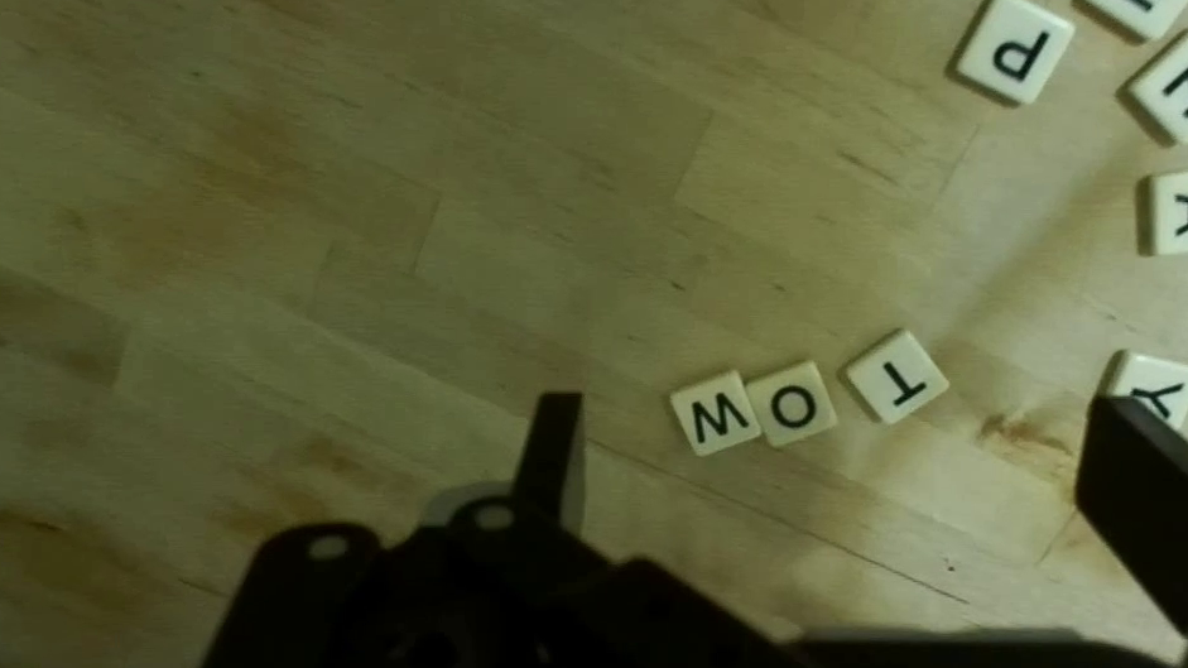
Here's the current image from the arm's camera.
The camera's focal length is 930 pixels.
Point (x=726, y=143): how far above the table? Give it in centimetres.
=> 0.0 centimetres
